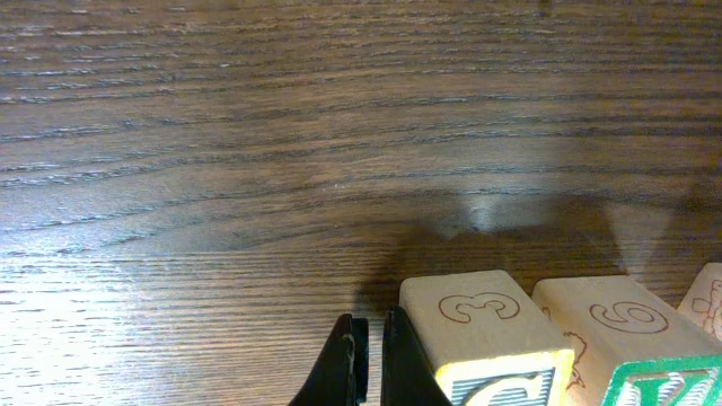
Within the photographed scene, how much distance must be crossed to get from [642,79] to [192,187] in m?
0.108

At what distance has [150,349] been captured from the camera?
97 mm

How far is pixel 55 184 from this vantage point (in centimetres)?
7.9

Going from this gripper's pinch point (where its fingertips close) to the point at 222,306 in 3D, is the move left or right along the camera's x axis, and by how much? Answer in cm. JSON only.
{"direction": "left", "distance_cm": 3.5}

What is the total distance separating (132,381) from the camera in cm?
10.0

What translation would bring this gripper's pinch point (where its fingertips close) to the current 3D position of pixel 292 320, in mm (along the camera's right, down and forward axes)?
(-17, -2, 4)

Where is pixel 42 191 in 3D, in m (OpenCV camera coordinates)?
(-0.070, -0.003, 0.080)

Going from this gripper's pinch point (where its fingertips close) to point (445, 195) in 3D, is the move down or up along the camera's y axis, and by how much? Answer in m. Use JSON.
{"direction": "up", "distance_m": 0.036}

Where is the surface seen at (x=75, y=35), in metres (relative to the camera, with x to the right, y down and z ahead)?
(-0.055, -0.033, 0.070)

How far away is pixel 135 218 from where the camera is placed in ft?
0.276

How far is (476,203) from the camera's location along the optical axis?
3.64 inches

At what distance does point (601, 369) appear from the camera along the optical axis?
0.081 meters

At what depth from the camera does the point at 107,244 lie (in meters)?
0.086

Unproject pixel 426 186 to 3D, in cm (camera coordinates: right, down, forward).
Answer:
(1.6, -0.4, 8.9)

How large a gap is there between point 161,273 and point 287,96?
0.053 metres

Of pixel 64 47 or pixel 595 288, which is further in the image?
pixel 595 288

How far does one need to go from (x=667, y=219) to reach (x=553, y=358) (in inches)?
2.31

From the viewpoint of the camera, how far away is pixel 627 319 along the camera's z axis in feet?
0.292

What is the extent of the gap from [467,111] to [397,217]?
1.18 inches

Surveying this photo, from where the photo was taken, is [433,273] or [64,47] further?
[433,273]

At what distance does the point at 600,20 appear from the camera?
0.080m

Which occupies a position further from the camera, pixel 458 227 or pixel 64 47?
pixel 458 227

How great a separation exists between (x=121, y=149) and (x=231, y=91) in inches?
1.08

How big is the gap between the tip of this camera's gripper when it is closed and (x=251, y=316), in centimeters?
2.9

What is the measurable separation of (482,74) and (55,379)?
0.134 meters
